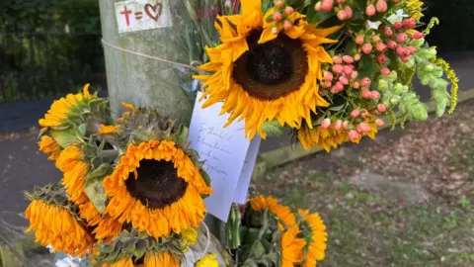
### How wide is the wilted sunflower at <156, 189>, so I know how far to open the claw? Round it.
approximately 4 inches

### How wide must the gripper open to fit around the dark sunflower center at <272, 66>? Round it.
approximately 3 inches

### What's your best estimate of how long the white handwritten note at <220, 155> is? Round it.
approximately 6 inches

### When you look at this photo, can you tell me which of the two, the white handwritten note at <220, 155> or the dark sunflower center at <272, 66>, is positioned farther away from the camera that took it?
the white handwritten note

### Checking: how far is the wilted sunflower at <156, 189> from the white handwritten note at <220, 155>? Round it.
approximately 4 inches

